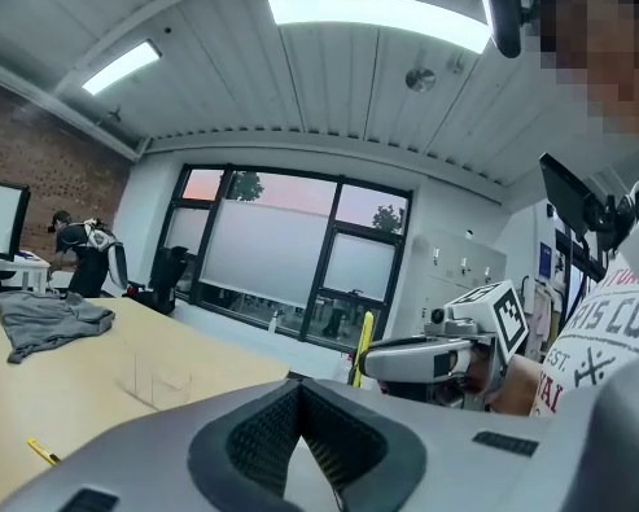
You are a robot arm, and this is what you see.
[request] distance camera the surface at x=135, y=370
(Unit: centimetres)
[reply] 26.1 centimetres.
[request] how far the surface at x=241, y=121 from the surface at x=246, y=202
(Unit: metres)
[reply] 1.140 metres.
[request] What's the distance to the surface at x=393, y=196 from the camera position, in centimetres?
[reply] 267.0 centimetres.
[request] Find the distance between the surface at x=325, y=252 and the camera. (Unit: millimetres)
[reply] 2513 millimetres.
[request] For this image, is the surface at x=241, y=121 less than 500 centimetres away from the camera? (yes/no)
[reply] Yes.
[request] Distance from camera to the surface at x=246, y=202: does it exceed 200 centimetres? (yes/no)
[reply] Yes.
